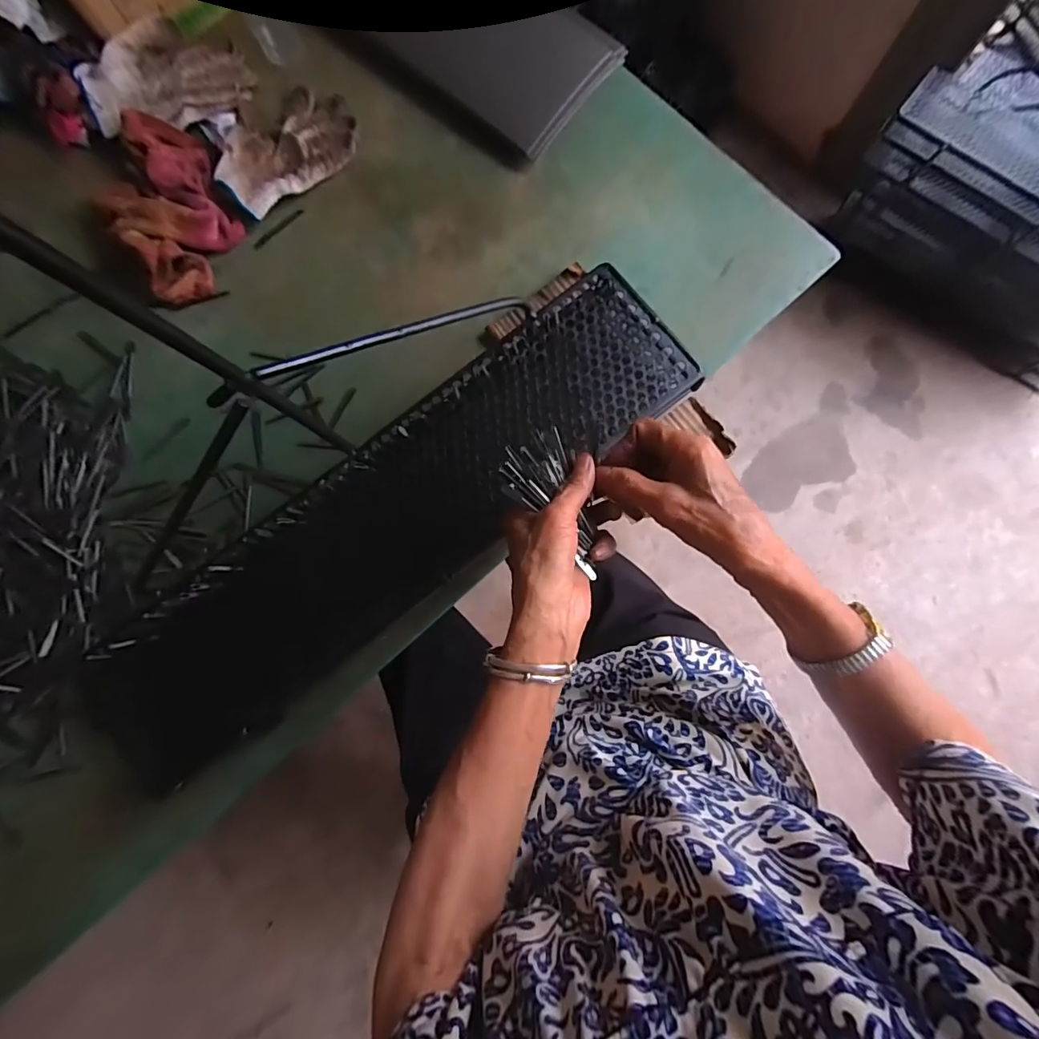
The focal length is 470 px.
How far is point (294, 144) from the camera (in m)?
0.52
